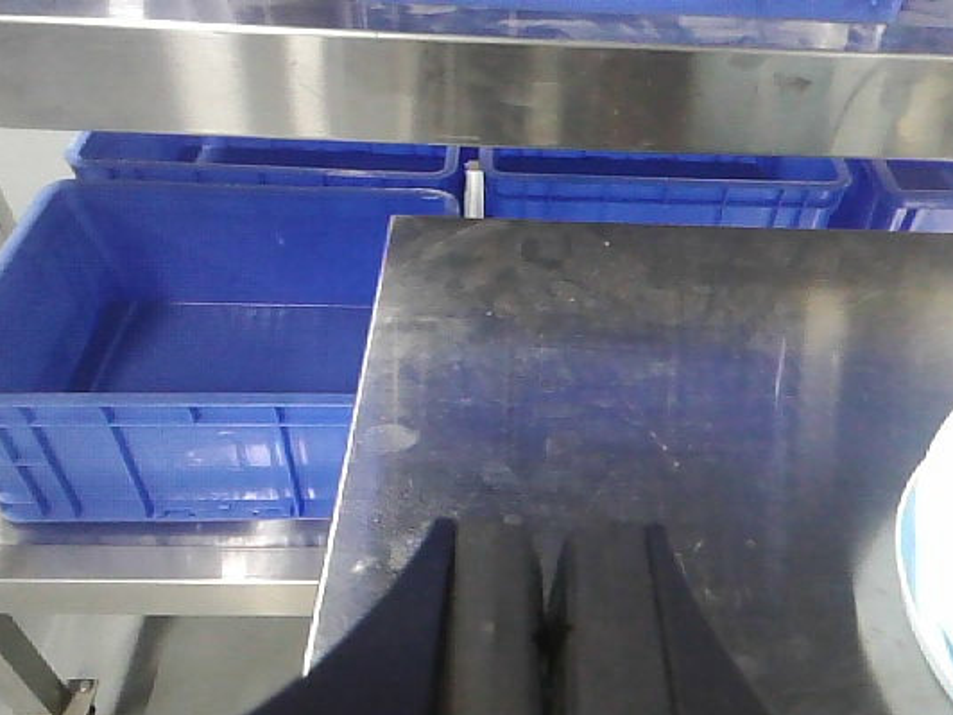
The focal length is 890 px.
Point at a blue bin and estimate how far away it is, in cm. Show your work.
Pixel: (99, 153)
Edge pixels: (67, 154), (460, 171)
Apparent size = sqrt((460 - 67)**2 + (171 - 154)**2) = 393 px
Physical size ~ 41.1 cm
Distance = focal length * physical size / apparent size = 890 * 41.1 / 393 = 93.1 cm
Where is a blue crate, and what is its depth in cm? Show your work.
Pixel: (171, 332)
Edge pixels: (207, 519), (214, 187)
Apparent size = sqrt((214 - 207)**2 + (519 - 187)**2) = 332 px
Physical size ~ 34.1 cm
Distance = focal length * physical size / apparent size = 890 * 34.1 / 332 = 91.4 cm
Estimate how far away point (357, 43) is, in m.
0.423
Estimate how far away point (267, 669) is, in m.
1.222
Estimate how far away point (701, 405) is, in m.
0.399
